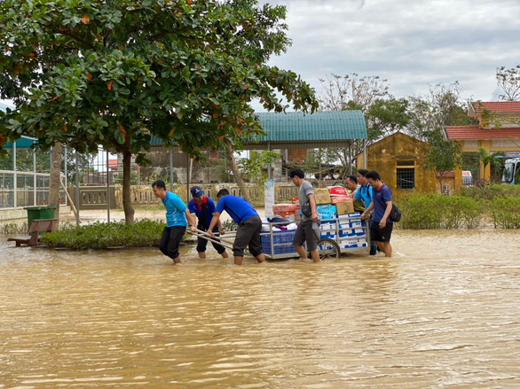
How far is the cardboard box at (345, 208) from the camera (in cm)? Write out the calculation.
Edges: (336, 209), (353, 206)
Real span ≈ 34.2 cm
Span in pixels = √((353 − 336)² + (209 − 206)²) = 17 px
Focal length ≈ 670 px
Depth = focal length × real span / span in pixels = 670 × 34.2 / 17 = 1347.9 cm
